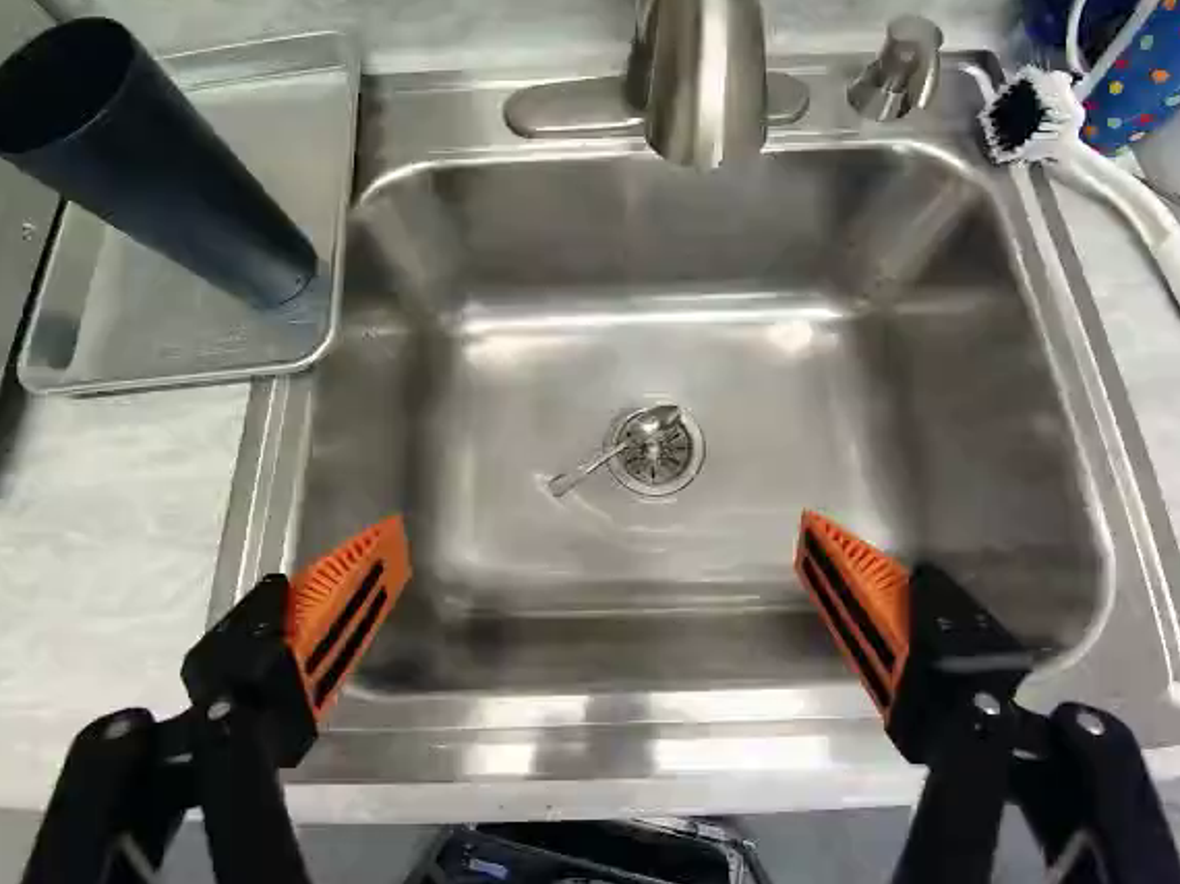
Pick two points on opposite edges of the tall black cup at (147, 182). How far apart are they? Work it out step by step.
True size ≈ 7.8 cm
Opposite edges: (118, 228), (193, 110)
Size in the image = √((193 - 118)² + (228 - 110)²) = 140 px
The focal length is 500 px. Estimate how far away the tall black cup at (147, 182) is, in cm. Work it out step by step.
Depth = focal length × true size / size in the image = 500 × 7.8 / 140 = 27.9 cm
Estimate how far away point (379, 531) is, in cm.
16.4
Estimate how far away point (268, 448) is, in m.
0.348
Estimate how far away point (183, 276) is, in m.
0.389
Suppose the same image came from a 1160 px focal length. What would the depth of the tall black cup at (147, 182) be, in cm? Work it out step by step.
Depth = focal length × true size / size in the image = 1160 × 7.8 / 140 = 64.6 cm
